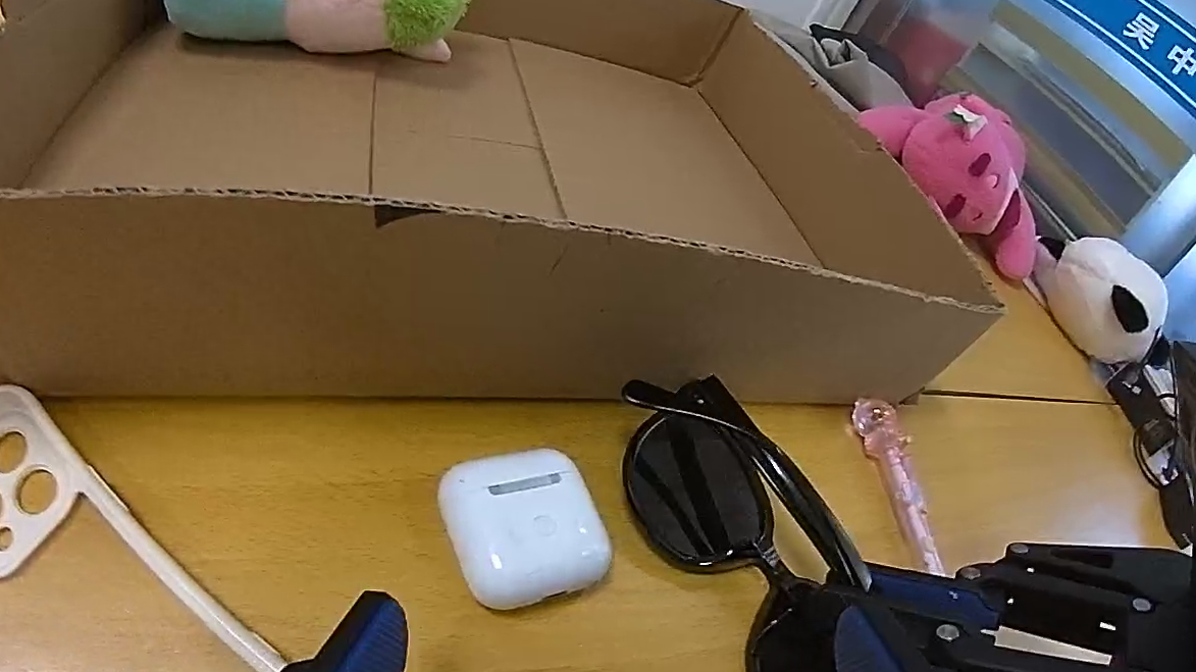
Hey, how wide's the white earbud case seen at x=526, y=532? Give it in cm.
4.0 cm

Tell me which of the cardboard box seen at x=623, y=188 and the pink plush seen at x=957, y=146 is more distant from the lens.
The pink plush

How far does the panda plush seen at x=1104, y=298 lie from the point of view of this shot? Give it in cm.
48.0 cm

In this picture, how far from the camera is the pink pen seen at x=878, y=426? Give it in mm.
265 mm

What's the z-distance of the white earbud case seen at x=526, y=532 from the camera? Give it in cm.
15.9 cm

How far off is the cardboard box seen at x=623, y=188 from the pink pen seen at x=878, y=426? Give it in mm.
175 mm

